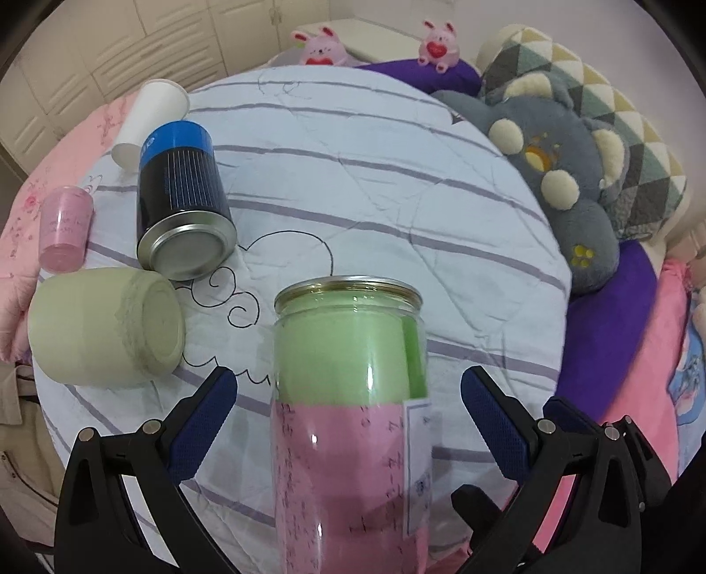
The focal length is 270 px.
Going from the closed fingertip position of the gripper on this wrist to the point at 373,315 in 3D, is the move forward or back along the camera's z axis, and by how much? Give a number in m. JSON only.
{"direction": "back", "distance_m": 0.033}

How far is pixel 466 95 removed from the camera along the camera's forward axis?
522mm

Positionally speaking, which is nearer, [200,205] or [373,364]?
[373,364]

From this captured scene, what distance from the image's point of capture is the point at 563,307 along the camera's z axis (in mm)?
159

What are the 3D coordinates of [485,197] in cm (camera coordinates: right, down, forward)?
(10.8, -7.3, 18.4)

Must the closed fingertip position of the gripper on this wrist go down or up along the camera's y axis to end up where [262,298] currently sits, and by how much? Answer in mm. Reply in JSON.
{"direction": "up", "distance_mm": 31}

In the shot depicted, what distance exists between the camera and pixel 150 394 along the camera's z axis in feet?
0.437

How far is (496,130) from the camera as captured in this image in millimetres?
494

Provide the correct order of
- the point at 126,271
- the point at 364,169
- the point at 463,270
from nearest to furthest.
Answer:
1. the point at 126,271
2. the point at 463,270
3. the point at 364,169

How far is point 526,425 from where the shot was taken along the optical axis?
2.51 inches

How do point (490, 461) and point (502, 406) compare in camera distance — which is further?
point (490, 461)

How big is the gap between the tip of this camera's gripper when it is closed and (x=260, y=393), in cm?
5.3

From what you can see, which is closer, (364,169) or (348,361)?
(348,361)

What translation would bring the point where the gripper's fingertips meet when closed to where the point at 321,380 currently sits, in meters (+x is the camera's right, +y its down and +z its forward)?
(-0.008, -0.004, -0.041)

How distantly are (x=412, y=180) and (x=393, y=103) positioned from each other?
0.116m

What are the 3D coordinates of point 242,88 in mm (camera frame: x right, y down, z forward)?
(-128, -249, 248)

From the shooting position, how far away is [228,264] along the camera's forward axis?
16.6 cm

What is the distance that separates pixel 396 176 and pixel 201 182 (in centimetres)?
13.6

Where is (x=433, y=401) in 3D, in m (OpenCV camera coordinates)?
(0.047, 0.060, 0.135)

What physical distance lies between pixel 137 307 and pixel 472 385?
15.4cm

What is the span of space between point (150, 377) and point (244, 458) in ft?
0.223

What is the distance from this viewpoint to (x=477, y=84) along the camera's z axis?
1.813 feet

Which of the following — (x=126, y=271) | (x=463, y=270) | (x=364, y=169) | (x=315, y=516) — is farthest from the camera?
(x=364, y=169)

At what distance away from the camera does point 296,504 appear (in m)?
0.077

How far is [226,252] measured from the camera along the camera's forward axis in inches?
6.21

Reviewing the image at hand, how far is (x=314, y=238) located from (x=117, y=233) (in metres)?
0.189

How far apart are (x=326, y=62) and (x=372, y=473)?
24.41 inches
